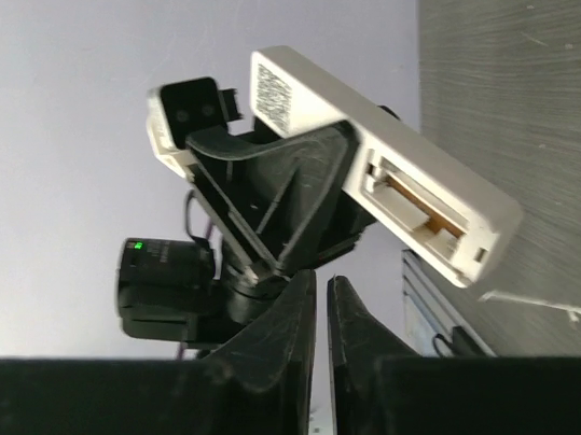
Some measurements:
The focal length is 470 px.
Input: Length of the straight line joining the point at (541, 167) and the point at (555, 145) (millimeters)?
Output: Around 23 millimeters.
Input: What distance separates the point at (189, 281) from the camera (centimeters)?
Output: I'd say 31.6 centimeters.
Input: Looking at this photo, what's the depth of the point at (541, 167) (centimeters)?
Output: About 33.7 centimeters.
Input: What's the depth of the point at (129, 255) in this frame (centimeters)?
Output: That's 31.8 centimeters.
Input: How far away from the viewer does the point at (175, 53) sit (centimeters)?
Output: About 62.6 centimeters from the camera.
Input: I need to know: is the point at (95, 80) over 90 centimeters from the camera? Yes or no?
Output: No.
